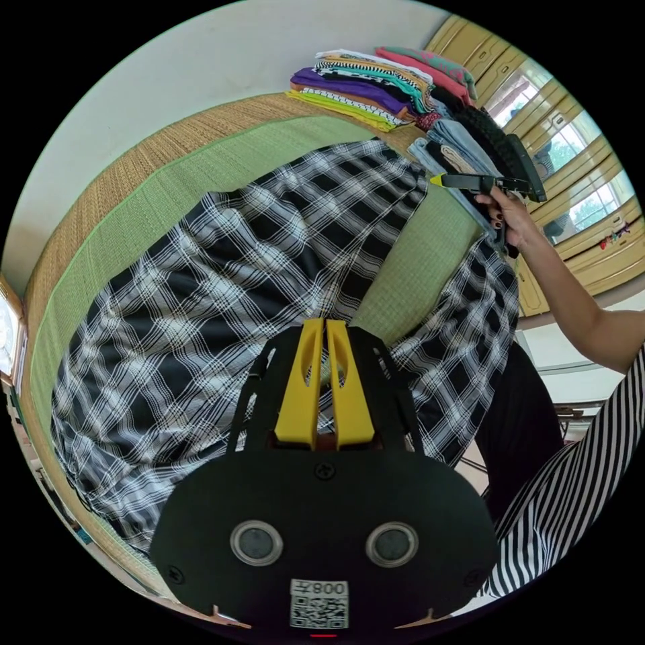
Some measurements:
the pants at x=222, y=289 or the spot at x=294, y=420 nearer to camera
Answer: the spot at x=294, y=420
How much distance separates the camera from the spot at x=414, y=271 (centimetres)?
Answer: ~23 centimeters
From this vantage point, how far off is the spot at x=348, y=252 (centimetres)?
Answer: ~21 centimeters
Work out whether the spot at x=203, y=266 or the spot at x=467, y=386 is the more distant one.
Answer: the spot at x=467, y=386
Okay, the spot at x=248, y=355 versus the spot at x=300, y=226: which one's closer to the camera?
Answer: the spot at x=248, y=355
